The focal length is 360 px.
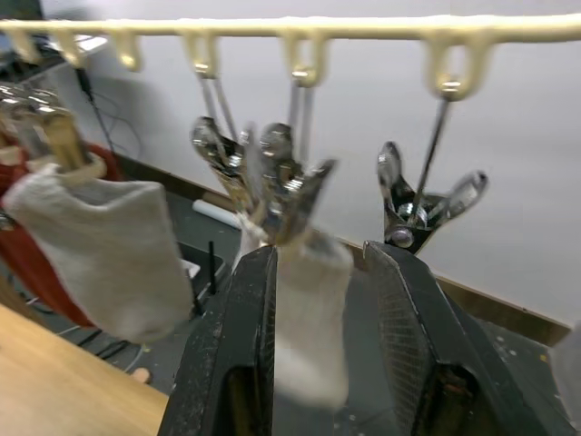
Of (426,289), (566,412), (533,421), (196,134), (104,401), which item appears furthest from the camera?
(566,412)

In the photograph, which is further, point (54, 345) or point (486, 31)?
point (54, 345)

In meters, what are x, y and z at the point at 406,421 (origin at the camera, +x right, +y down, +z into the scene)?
(0.023, 0.041, 0.070)

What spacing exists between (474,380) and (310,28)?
13.6 cm

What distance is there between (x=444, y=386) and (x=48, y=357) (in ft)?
1.163

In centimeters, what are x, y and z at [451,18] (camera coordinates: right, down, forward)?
(5.4, -6.7, 11.8)

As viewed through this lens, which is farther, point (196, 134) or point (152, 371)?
point (152, 371)

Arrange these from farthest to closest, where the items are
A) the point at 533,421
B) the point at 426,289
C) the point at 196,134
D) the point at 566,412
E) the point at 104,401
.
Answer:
1. the point at 566,412
2. the point at 104,401
3. the point at 196,134
4. the point at 426,289
5. the point at 533,421

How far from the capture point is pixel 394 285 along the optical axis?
0.080 metres

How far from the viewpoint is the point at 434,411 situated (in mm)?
64

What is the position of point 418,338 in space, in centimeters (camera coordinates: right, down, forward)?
(2.4, 2.3, 6.5)

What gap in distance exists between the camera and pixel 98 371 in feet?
0.970

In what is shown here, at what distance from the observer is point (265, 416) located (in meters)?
0.064

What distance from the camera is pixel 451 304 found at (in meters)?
0.070

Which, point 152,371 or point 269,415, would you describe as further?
point 152,371

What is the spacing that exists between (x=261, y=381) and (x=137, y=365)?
1055mm

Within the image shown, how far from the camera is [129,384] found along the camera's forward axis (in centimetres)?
28.8

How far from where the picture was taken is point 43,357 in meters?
0.305

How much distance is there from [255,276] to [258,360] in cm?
2.0

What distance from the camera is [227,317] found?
68 millimetres

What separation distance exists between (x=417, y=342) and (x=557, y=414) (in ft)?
3.783

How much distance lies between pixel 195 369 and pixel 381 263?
5.2 centimetres

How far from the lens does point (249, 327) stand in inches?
2.60
